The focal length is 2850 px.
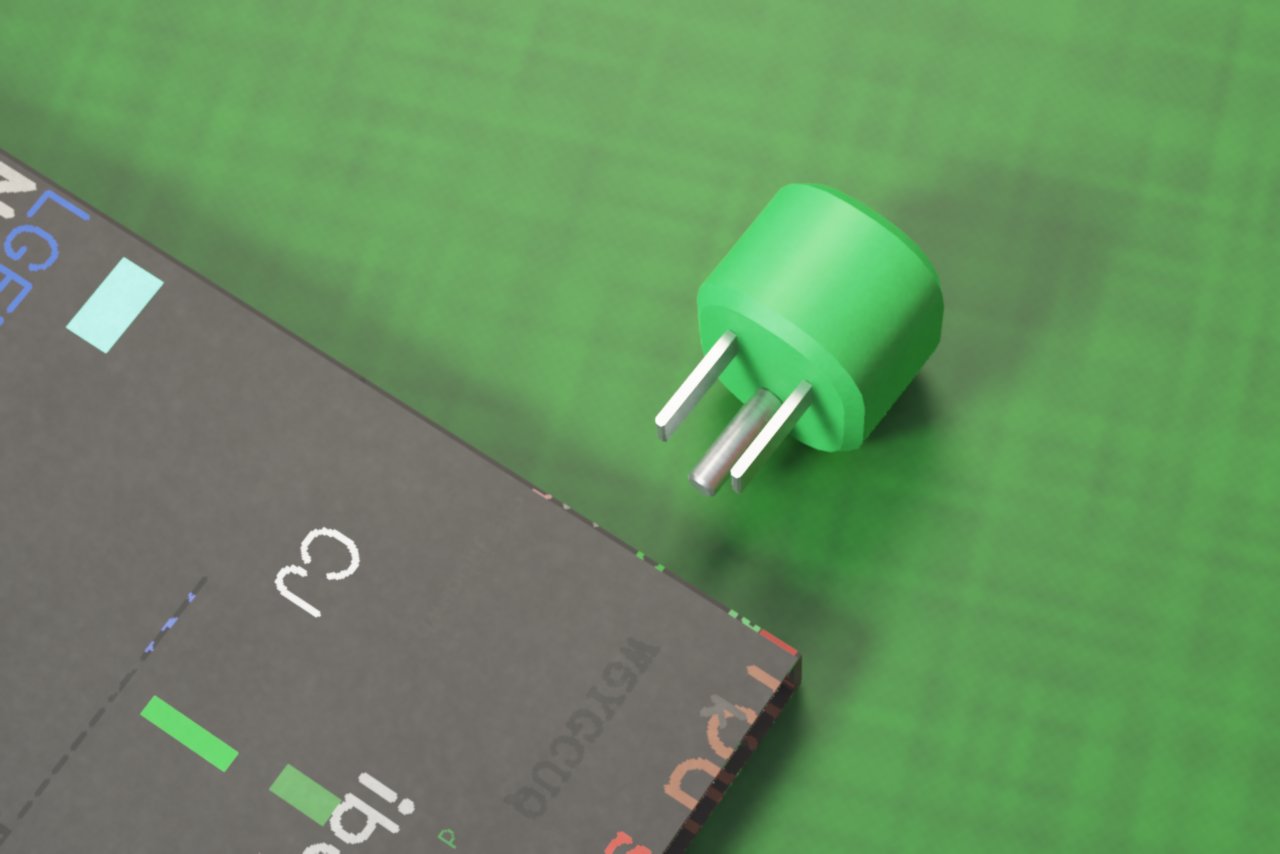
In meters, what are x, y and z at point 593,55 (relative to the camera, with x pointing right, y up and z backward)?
(-0.007, 0.057, -0.436)

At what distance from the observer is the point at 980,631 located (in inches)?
15.66

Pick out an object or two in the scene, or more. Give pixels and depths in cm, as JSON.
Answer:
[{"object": "charger", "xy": [808, 331], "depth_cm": 37.8}]

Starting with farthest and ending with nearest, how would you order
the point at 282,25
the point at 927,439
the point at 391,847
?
1. the point at 282,25
2. the point at 927,439
3. the point at 391,847

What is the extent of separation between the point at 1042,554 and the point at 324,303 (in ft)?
0.366

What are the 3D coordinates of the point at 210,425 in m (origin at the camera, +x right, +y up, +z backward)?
(-0.060, 0.000, -0.401)

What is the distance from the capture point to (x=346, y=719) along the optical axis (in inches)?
15.08

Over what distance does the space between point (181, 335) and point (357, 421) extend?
29 mm

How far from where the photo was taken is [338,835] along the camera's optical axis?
1.236 ft

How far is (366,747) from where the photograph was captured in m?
0.381

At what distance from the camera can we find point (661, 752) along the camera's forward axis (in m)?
0.379

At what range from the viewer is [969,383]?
0.412 metres

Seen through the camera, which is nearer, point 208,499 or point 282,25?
point 208,499

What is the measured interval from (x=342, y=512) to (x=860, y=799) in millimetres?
82

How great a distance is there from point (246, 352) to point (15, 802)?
0.071 metres

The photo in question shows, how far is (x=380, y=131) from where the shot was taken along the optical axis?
1.421ft

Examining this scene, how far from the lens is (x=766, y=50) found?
43.5 centimetres

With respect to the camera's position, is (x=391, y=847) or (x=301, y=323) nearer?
(x=391, y=847)
